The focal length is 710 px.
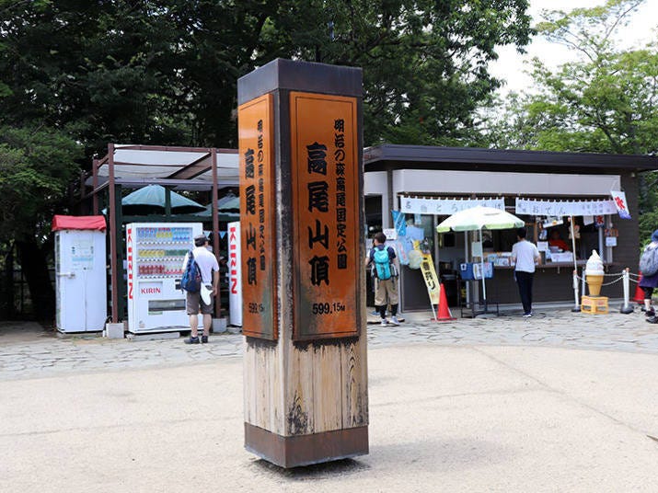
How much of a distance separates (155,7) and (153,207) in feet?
20.4

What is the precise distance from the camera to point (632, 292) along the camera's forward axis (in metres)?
18.5

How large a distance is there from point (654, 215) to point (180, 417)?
29.3 meters

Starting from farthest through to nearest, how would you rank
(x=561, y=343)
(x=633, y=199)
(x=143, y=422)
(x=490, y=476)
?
(x=633, y=199) > (x=561, y=343) > (x=143, y=422) > (x=490, y=476)

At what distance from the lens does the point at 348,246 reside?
17.0 ft

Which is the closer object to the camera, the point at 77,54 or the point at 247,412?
the point at 247,412

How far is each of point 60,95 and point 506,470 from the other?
56.5 feet

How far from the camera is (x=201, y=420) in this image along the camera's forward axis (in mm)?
6694

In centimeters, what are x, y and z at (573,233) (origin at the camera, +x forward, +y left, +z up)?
(1771, -608, 33)

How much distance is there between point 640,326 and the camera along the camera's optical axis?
1318 cm

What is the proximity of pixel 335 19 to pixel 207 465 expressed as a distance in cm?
1868

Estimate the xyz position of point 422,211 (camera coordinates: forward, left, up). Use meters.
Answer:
(15.74, -2.07, 0.78)

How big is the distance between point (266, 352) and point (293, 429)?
22.3 inches

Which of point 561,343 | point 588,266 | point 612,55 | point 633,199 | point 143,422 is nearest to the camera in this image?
point 143,422

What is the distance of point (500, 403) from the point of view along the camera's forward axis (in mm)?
7048

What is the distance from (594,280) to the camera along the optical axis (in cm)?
1574

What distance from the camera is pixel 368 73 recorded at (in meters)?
23.7

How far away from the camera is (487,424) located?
622 centimetres

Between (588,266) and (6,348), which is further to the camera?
(588,266)

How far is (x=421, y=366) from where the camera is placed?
932 centimetres

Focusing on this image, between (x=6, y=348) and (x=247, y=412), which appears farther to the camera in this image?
(x=6, y=348)

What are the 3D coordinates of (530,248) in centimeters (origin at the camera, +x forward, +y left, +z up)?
(1504, -425, -5)

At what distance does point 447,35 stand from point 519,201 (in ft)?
24.7
